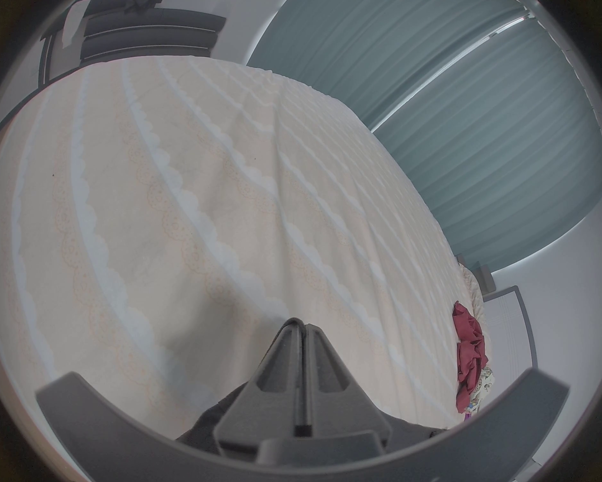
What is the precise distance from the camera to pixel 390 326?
0.648 feet

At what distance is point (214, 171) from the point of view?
0.145 meters

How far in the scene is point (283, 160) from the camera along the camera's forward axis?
21.6 centimetres

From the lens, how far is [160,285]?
8.5cm

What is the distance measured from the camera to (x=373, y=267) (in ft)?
0.750

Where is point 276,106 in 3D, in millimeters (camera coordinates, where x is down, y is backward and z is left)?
(-280, -287, 50)

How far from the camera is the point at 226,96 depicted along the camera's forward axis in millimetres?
218

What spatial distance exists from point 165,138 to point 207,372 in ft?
0.692

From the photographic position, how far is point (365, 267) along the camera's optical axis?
0.711ft

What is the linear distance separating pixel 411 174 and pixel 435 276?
1.113 meters

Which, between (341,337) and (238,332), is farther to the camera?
(341,337)

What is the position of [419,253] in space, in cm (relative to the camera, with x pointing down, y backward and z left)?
(3.3, -40.1, -32.9)

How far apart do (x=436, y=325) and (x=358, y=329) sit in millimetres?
320

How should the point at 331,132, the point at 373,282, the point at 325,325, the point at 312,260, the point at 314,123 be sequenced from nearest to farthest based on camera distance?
the point at 325,325, the point at 312,260, the point at 373,282, the point at 314,123, the point at 331,132

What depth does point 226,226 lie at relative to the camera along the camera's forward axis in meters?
0.130

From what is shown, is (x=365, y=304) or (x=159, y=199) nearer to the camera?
(x=159, y=199)

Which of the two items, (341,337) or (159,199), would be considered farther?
(341,337)

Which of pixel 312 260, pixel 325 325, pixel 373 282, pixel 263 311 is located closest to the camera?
pixel 263 311

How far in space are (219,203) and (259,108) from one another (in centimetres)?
23.9

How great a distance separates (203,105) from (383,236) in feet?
1.218

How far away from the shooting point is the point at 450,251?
2.835 ft

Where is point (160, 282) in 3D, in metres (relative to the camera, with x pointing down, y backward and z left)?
(0.027, -0.086, 0.091)

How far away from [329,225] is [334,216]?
0.024m
